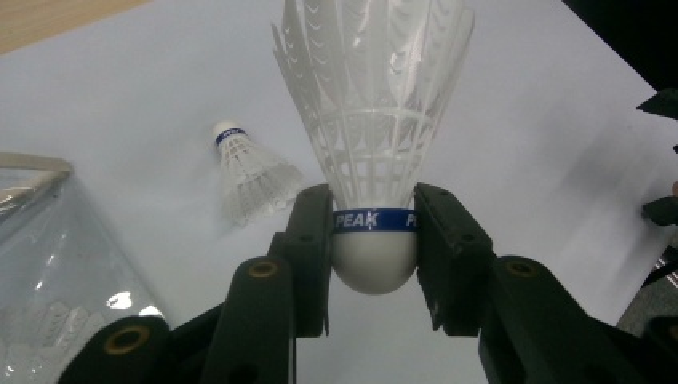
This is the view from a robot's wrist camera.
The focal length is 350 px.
The range from the camera to the shuttlecock located at column 371, row 103 is 71 millimeters.
Going straight from the shuttlecock located at column 371, row 103 to the spot at pixel column 574, row 96 covers 437 millimeters.
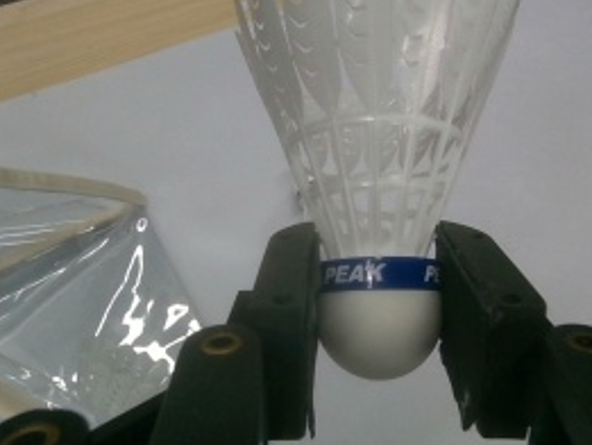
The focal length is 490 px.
The range from the camera to the shuttlecock located at column 377, row 175 is 74 millimeters.
Going straight from the spot at pixel column 563, row 55 to the shuttlecock located at column 377, row 175 covers 477 millimeters.
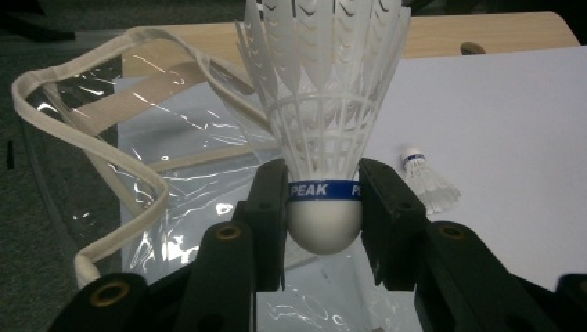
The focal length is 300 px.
The range from the camera to the spot at pixel column 64, row 89 is 244 millimeters.
Going straight from the spot at pixel column 161, row 259 to the white shuttlecock located at column 326, row 104 covers 280 millimeters.
